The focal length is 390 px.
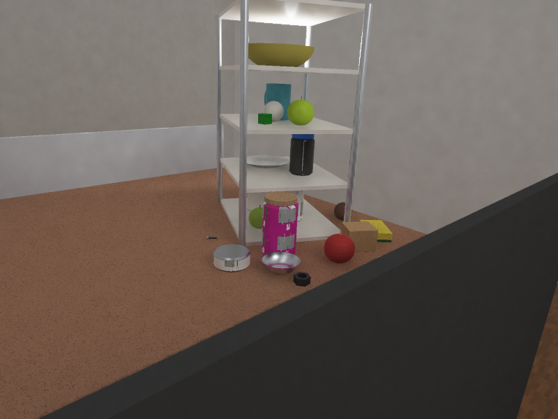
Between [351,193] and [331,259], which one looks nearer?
[331,259]

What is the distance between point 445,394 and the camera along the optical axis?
54.1 centimetres

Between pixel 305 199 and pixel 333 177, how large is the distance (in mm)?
321

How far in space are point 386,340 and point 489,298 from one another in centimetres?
29.0

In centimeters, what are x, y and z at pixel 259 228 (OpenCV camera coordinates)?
(-5.7, 5.5, 111.9)

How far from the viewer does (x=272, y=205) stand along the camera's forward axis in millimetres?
914

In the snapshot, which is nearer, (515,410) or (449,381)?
(449,381)

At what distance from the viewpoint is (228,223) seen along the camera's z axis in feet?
3.87

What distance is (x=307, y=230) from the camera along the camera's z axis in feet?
3.69

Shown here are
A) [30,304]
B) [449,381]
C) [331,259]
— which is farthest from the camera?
[331,259]

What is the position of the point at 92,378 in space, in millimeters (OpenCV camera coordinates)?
(-270, 243, 568)

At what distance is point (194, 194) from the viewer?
1443 mm

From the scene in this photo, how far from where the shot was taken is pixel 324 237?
1.09 metres

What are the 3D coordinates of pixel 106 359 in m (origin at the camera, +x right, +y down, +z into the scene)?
(-0.266, 0.231, 0.606)

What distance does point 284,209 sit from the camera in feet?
2.98

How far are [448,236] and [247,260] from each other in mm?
556

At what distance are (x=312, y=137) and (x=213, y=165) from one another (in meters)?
0.84

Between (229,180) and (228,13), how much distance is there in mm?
712

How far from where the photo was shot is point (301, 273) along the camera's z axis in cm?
86.0

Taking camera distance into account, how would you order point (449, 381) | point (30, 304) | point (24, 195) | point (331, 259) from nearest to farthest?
1. point (449, 381)
2. point (30, 304)
3. point (331, 259)
4. point (24, 195)

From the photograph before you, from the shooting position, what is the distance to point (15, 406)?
51.6 cm

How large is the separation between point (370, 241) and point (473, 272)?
0.53 metres
